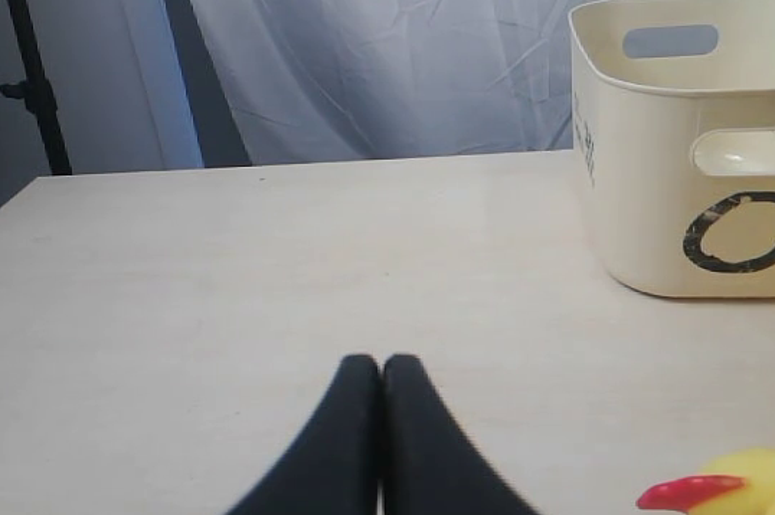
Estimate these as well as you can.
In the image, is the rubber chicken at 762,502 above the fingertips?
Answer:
No.
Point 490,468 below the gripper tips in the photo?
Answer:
Yes.
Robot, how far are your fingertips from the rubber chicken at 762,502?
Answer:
8.5 inches.
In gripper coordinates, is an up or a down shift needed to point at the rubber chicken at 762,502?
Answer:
Down.
